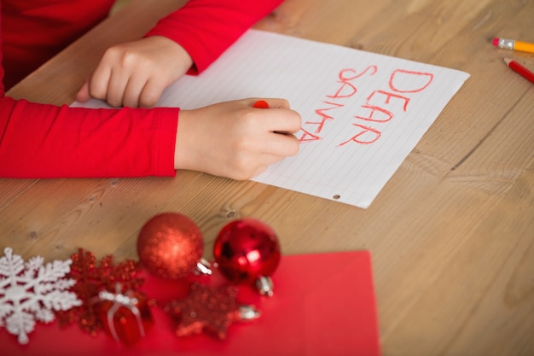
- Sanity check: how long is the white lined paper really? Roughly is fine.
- Roughly 0.29 meters.
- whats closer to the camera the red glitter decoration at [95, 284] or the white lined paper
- The red glitter decoration.
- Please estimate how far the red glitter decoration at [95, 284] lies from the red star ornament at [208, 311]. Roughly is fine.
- Roughly 0.09 meters.
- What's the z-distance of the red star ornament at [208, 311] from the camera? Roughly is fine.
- Roughly 0.65 meters.
